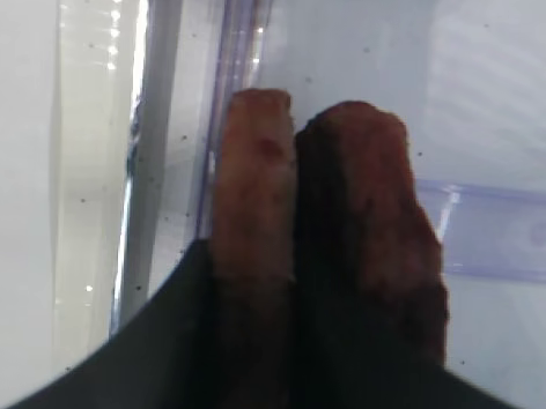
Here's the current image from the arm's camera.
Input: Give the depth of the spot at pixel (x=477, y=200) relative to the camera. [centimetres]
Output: 20.0 centimetres
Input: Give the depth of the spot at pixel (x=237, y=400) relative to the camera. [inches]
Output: 3.9 inches
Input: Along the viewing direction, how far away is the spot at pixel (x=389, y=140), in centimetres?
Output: 11.6 centimetres
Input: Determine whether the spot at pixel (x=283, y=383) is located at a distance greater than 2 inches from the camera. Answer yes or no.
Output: Yes
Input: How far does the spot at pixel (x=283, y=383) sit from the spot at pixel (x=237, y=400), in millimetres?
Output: 8 millimetres
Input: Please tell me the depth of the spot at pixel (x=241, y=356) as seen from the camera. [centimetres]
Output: 9.9 centimetres
